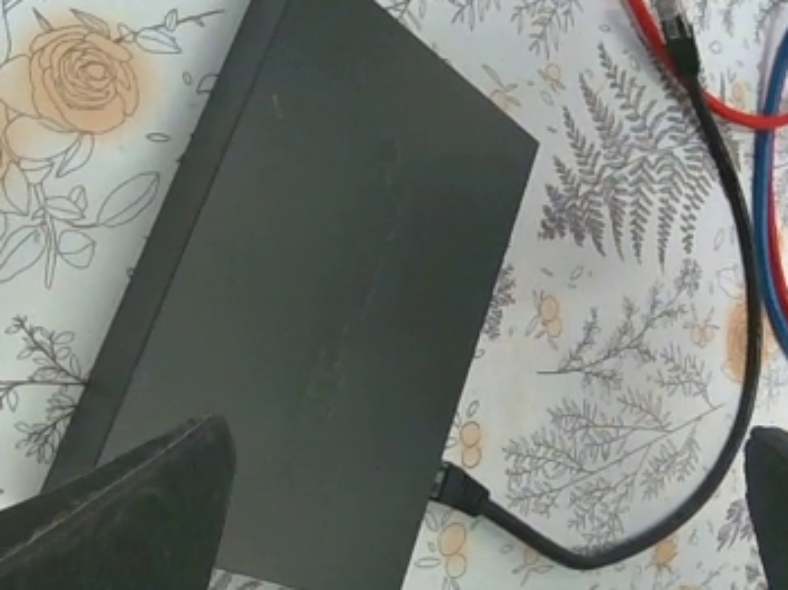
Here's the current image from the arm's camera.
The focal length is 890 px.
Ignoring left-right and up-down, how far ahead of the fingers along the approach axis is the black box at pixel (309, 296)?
7.6 cm from the fingertips.

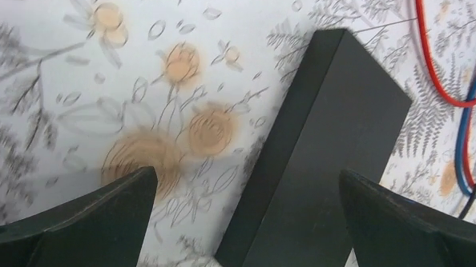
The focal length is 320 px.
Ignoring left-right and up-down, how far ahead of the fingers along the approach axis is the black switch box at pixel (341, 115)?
5.5 cm from the fingertips.

